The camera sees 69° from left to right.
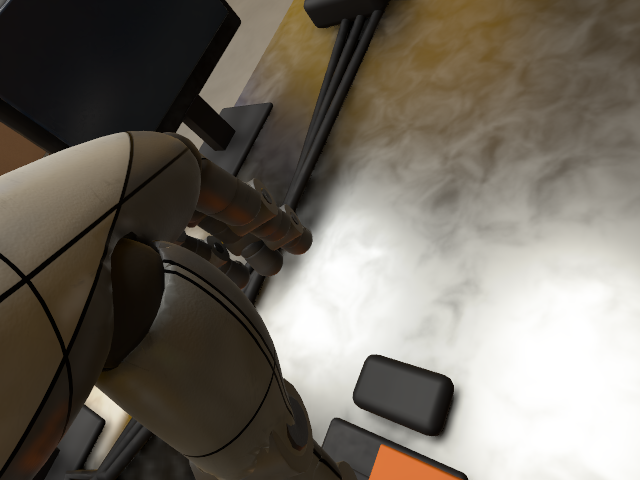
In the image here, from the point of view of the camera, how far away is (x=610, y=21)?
682mm

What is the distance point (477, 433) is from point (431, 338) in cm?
12.3

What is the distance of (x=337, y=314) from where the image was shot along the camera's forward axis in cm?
68.7

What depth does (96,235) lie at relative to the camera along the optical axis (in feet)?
0.26

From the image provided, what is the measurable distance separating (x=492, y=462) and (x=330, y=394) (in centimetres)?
21.9

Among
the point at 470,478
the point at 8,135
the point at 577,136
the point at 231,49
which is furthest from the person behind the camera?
the point at 231,49

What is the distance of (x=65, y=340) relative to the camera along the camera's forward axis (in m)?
0.06

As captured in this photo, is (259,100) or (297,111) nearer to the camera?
(297,111)

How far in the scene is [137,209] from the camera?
9.2 centimetres

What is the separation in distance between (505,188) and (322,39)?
662mm

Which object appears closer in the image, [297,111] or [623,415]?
[623,415]

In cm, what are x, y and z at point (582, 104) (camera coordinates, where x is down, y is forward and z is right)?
(-18.5, 63.9, 35.8)

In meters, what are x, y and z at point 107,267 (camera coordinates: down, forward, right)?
(0.005, 0.077, -0.035)

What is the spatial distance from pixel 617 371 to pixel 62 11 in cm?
93.6

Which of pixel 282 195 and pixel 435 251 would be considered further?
pixel 282 195

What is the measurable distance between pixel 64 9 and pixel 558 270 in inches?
33.42

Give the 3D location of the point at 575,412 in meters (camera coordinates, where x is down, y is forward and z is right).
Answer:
(0.173, 0.469, 0.256)

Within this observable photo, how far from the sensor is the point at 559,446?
0.46 m

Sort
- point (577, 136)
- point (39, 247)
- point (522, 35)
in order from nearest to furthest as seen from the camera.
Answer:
point (39, 247)
point (577, 136)
point (522, 35)

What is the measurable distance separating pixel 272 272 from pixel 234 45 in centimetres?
342.1

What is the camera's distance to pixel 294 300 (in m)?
0.75

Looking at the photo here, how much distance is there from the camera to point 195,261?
0.09m

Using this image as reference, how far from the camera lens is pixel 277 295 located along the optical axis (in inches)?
30.39
